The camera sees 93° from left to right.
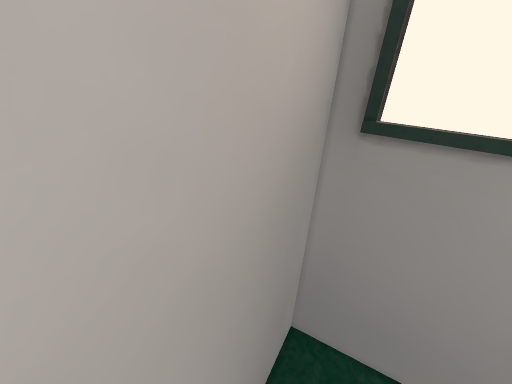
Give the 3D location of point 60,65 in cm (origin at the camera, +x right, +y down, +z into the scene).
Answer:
(-16.0, -10.4, 20.0)

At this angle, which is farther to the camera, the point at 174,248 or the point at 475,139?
the point at 475,139

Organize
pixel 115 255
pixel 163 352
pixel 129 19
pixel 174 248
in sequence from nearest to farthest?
pixel 129 19
pixel 115 255
pixel 174 248
pixel 163 352

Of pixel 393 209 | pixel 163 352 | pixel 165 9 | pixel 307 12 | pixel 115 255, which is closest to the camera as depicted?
pixel 165 9

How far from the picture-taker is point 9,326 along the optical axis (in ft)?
0.71

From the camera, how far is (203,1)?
311mm

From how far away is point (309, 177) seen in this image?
108.6cm

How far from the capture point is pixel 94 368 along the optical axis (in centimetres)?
31.4

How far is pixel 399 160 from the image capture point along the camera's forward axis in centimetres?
103.7

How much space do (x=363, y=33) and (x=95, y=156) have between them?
1045 mm

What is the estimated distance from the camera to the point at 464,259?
1073 mm

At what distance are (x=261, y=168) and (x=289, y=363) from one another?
62.62 inches

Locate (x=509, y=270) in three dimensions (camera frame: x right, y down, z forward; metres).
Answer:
(1.045, 0.324, 1.007)

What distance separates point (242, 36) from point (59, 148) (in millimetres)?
321

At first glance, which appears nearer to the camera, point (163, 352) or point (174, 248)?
point (174, 248)

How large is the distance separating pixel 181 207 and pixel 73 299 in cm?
16.9

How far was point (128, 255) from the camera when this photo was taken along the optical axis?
31.4 cm

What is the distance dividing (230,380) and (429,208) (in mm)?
1045

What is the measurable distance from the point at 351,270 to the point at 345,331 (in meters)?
0.52

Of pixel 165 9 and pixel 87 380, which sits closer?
pixel 165 9

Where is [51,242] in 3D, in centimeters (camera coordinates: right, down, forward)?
(-19.2, 4.7, 23.0)

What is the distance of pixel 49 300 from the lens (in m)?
0.24

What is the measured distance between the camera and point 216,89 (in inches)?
14.88
